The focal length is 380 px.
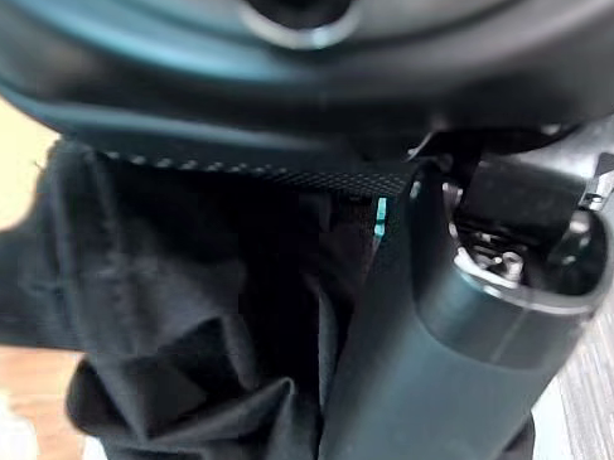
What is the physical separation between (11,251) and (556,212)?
0.088 metres

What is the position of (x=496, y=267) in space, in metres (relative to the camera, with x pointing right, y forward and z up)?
(0.029, 0.057, -0.006)

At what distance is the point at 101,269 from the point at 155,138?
2.3 centimetres

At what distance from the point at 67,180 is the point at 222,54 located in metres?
0.034

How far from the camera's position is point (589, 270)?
0.186ft

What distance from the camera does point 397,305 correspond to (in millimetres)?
62

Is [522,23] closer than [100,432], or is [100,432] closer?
[522,23]

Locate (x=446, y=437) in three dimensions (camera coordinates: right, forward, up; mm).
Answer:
(25, 64, -38)

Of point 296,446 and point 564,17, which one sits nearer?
point 564,17

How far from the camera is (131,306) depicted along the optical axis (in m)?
0.067

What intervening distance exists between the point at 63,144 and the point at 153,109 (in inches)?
0.75

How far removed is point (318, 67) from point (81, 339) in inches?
2.29

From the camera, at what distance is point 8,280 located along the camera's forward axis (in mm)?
65

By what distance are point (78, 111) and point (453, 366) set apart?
6.9 centimetres

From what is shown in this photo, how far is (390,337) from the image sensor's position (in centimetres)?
6.3

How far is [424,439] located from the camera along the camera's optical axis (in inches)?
2.58

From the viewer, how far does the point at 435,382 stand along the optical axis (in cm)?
6.0

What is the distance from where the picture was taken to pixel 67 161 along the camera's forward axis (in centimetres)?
6.7

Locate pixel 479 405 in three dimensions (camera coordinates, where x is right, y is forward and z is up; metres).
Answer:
(0.029, 0.059, -0.029)

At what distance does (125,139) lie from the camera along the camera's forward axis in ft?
0.212
